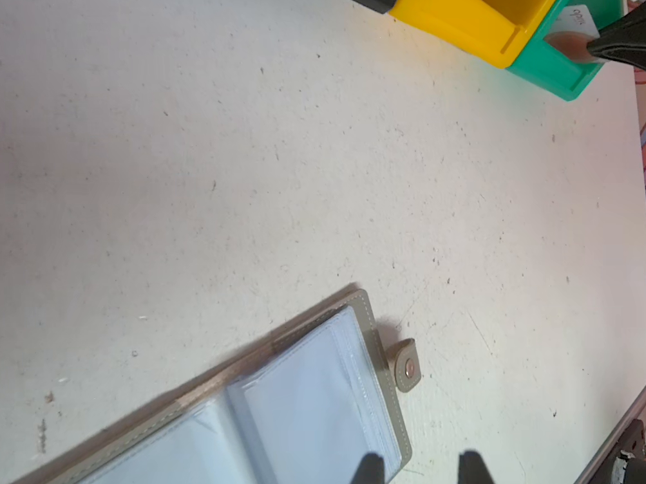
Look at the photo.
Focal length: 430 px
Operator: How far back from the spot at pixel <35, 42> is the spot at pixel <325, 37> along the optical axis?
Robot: 2.7 in
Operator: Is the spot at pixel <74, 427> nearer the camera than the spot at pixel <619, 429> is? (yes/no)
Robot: Yes
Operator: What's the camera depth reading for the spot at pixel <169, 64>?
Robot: 7.5 in
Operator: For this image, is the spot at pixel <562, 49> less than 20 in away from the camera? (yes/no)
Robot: Yes
